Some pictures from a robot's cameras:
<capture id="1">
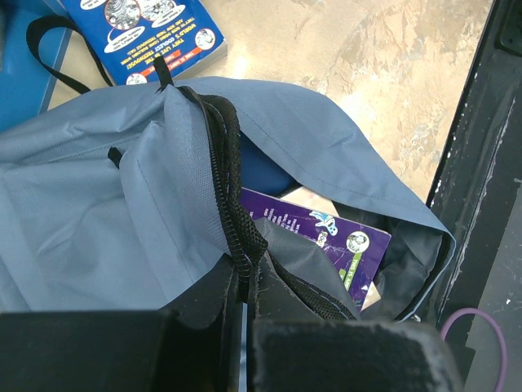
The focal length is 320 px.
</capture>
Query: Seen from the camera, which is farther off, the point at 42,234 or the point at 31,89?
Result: The point at 31,89.
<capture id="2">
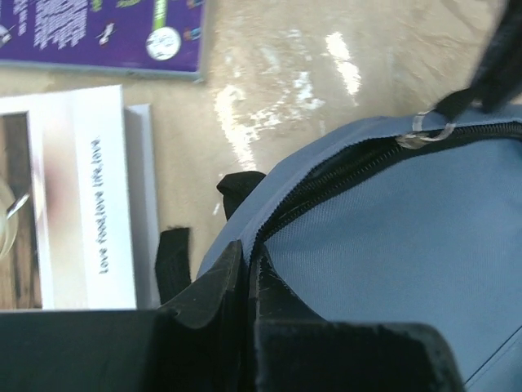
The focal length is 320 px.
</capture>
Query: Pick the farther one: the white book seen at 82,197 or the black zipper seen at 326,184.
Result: The white book.
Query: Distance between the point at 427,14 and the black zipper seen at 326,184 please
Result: About 17.0 cm.
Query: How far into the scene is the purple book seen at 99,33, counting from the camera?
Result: About 22.9 cm.
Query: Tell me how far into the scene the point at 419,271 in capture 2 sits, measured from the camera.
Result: About 18.4 cm.
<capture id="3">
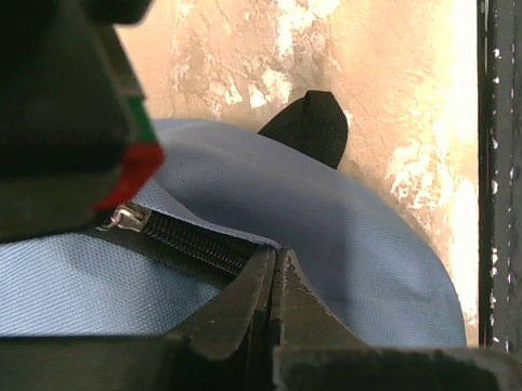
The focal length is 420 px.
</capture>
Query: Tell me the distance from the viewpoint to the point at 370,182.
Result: About 24.3 cm.
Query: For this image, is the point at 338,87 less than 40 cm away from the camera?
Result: Yep.
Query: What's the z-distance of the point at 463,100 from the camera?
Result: About 21.9 cm.
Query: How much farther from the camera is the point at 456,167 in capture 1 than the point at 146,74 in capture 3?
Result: 15.5 cm.
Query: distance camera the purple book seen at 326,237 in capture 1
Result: About 31.8 cm.
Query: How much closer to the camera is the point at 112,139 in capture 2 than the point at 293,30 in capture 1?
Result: 19.3 cm.
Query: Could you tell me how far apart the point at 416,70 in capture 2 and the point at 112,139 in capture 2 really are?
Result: About 21.6 cm.
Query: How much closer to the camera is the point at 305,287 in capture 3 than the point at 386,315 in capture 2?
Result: 7.8 cm.
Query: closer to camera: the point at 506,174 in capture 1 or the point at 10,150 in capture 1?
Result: The point at 10,150 in capture 1.
